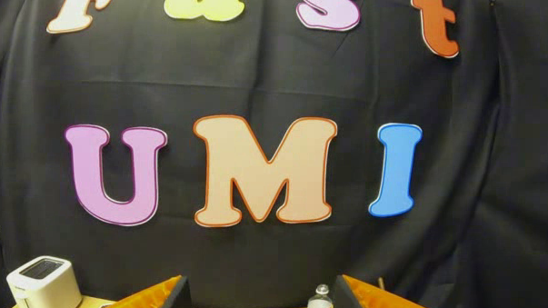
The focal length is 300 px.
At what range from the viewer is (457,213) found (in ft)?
2.540

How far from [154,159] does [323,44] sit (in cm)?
55.0

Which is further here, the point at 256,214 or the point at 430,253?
the point at 430,253

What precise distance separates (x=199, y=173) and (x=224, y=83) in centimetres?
25.9

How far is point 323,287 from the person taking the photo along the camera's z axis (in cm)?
60.9

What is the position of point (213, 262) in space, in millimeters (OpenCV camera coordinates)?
(-159, 326, 709)

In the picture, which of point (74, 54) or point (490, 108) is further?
point (490, 108)

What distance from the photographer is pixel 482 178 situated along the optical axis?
0.759m

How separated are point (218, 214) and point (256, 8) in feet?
2.051

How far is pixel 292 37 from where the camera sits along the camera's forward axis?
0.707 metres

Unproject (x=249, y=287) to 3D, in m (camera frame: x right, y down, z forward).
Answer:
(-0.065, 0.421, 0.727)

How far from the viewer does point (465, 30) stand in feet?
2.359

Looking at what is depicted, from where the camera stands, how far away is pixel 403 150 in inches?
28.90

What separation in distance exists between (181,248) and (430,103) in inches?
32.52

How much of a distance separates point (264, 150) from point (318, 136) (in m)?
0.140

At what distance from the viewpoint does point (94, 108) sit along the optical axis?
0.663 metres

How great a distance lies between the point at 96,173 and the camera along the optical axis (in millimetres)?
667

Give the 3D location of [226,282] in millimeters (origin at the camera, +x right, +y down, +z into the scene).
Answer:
(-126, 399, 718)

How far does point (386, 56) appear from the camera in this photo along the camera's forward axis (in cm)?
71.7

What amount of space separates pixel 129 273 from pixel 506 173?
45.13 inches

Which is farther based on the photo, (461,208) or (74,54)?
(461,208)
